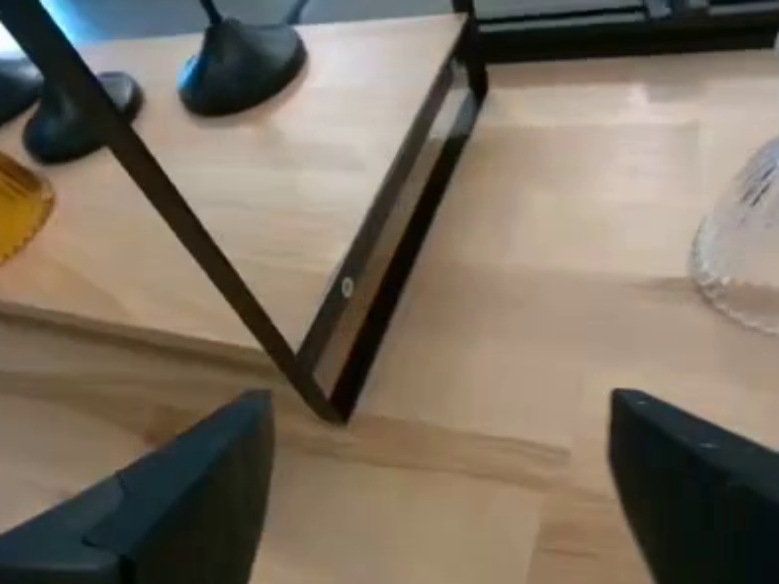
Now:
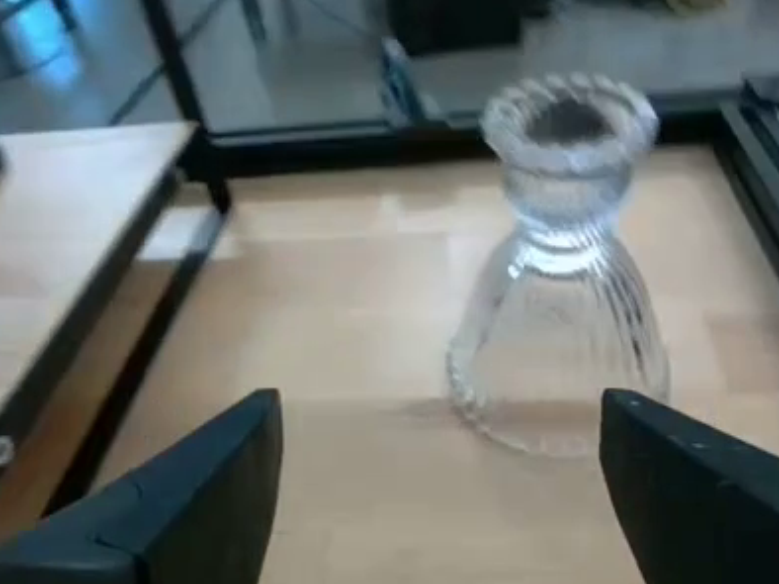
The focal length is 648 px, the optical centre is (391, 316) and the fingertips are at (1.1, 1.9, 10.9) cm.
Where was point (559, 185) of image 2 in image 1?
out of view
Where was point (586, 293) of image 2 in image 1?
out of view
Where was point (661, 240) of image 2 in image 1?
out of view
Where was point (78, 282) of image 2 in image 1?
[386, 163]
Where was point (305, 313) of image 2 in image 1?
[560, 195]
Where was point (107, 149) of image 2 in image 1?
[391, 41]
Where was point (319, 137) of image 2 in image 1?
[574, 25]
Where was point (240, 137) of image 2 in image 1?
[498, 24]
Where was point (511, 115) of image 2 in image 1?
out of view
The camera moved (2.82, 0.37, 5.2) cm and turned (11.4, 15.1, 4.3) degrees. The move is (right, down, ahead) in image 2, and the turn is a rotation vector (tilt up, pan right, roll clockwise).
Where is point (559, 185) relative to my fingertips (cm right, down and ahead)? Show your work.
In image 1: out of view, so can't triangulate
Estimated depth ~ 14.6 cm
Right of the camera = (x - centre x) * depth / focal length = (559 - 391) * 14.6 / 648 = 3.8 cm
Down from the camera = (y - centre y) * depth / focal length = (185 - 316) * 14.6 / 648 = -3.0 cm
Offset = (right, down, depth) - fingertips = (3.8, -3.0, 14.6) - (1.1, 1.9, 10.9) = (2.7, -4.9, 3.7) cm
If I closed now, would that point be between the fingertips? no
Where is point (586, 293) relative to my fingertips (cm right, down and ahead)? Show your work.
In image 1: out of view, so can't triangulate
Estimated depth ~ 19.0 cm
Right of the camera = (x - centre x) * depth / focal length = (586 - 391) * 19.0 / 648 = 5.7 cm
Down from the camera = (y - centre y) * depth / focal length = (293 - 316) * 19.0 / 648 = -0.7 cm
Offset = (right, down, depth) - fingertips = (5.7, -0.7, 19.0) - (1.1, 1.9, 10.9) = (4.6, -2.6, 8.1) cm
If I closed now, would that point be between the fingertips? no
